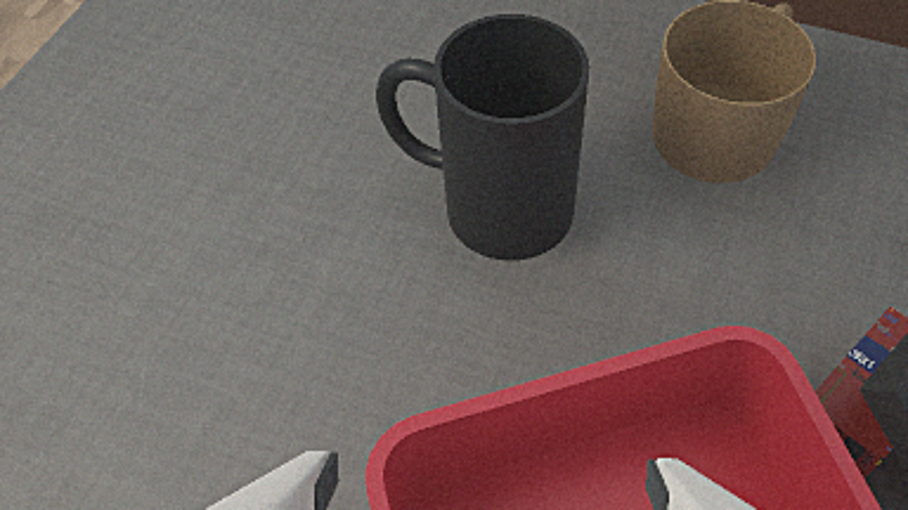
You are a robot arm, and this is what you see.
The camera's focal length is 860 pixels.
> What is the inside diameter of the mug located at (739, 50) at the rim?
7 cm
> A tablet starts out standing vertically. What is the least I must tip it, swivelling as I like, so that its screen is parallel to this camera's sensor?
55 degrees
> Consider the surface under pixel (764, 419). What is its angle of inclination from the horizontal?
90 degrees
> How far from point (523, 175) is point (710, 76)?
17 cm
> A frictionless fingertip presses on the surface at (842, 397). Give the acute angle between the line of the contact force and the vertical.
0 degrees
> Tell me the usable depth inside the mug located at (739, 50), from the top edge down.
6 cm
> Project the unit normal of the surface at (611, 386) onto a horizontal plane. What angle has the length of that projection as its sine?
89 degrees
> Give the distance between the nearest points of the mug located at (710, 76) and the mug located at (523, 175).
5 cm
